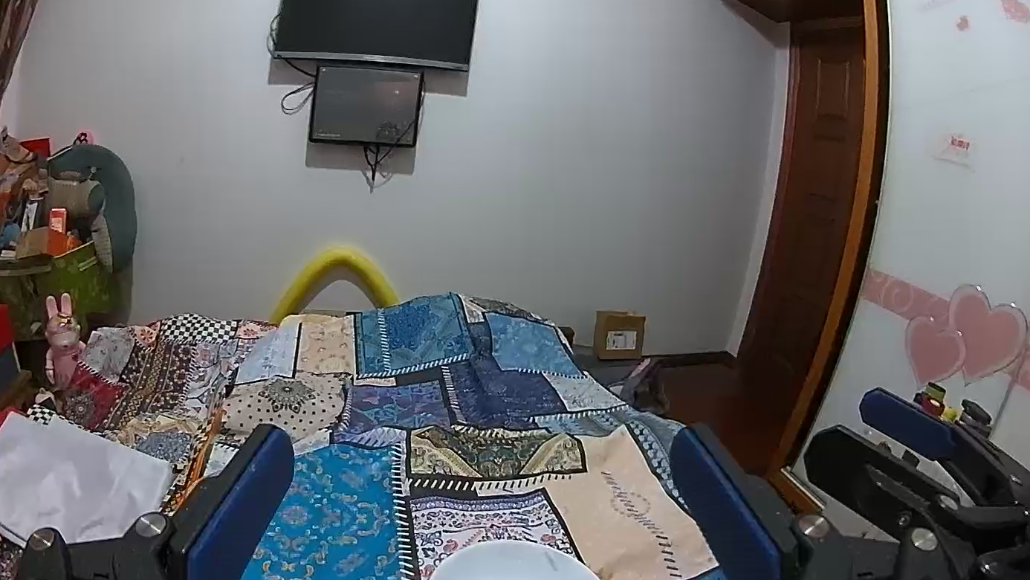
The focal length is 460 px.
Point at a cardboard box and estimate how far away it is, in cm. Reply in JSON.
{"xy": [620, 334], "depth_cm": 178.5}
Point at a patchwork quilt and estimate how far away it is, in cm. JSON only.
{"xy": [363, 487], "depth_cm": 51.2}
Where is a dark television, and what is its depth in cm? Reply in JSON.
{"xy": [377, 7], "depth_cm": 137.6}
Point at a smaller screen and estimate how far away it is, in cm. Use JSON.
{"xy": [367, 104], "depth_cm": 148.3}
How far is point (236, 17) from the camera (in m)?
1.300
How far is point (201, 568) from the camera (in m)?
0.066
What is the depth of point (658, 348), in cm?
227.3
